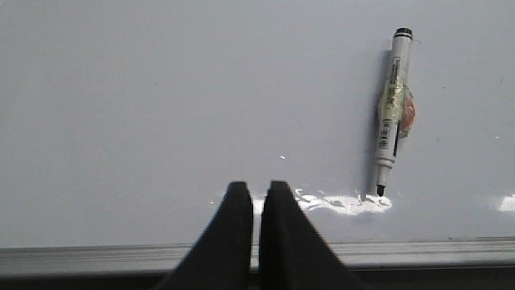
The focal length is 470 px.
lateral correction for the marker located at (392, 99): right
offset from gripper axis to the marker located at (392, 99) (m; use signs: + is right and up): 0.106, -0.070
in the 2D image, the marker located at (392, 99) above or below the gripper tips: above
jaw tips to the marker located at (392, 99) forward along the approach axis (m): 0.239
